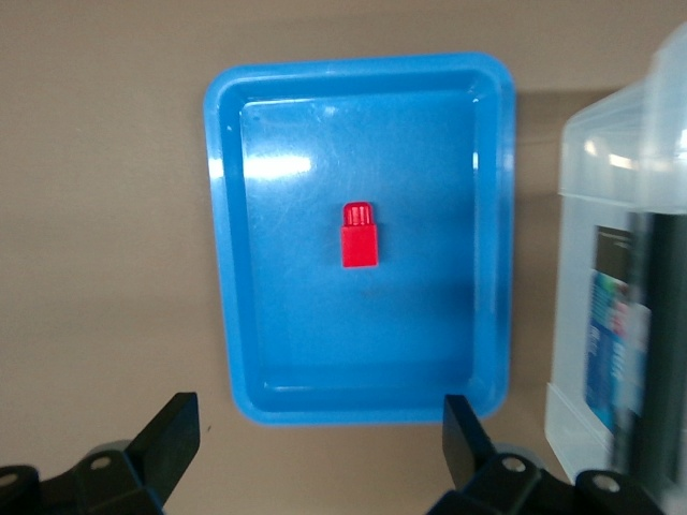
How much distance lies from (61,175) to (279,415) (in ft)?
1.029

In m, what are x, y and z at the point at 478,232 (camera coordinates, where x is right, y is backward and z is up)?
(0.124, -0.393, 0.028)

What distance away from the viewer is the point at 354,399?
0.417 metres

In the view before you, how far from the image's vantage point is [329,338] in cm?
41.9

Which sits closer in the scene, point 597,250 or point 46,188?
point 597,250

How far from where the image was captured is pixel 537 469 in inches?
4.08

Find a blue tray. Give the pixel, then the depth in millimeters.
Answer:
(232,269), 384 millimeters

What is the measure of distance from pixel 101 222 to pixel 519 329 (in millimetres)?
426

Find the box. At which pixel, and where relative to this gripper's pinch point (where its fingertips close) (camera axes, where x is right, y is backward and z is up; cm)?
(607, 160), offset (19.3, -12.5, 13.4)

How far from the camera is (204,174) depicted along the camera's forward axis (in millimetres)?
393

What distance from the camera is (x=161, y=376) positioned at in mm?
432

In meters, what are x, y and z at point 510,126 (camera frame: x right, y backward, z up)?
(0.139, -0.353, 0.116)

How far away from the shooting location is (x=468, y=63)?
34.3 centimetres

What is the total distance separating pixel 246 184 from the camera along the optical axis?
39.2cm

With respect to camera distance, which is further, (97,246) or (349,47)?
(97,246)

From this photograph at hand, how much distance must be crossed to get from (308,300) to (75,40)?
31.9 centimetres

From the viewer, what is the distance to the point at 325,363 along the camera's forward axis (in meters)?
0.424

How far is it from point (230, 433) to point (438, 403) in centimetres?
22.2

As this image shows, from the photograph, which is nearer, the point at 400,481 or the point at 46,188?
the point at 46,188
